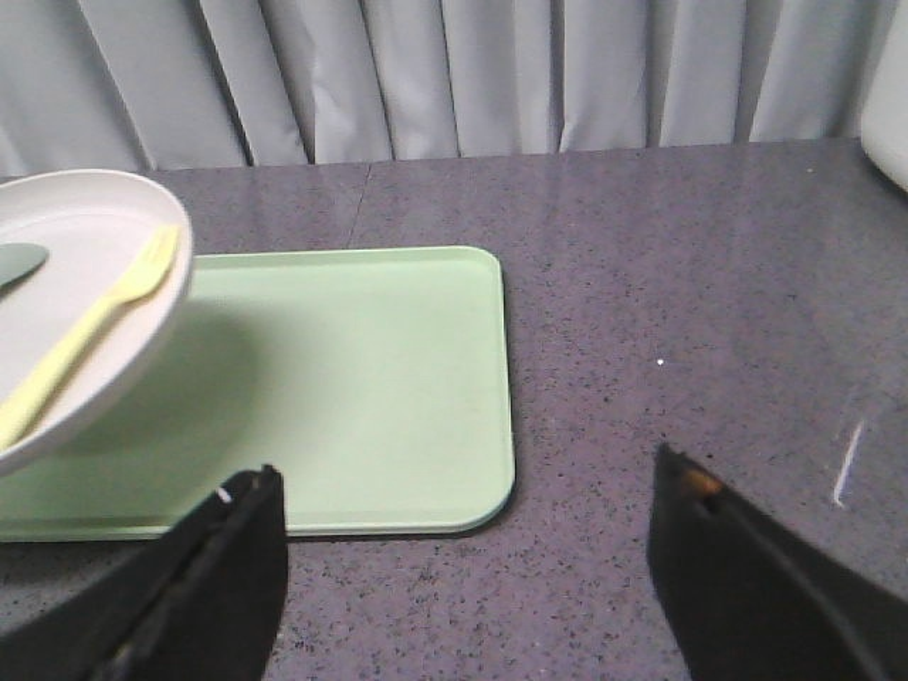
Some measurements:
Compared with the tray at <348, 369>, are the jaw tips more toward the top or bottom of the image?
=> bottom
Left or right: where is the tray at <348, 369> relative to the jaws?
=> left
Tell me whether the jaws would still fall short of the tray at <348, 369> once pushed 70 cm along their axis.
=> no
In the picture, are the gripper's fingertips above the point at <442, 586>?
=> yes
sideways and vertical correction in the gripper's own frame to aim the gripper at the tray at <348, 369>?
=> 7.1 cm to the left; 11.6 cm down
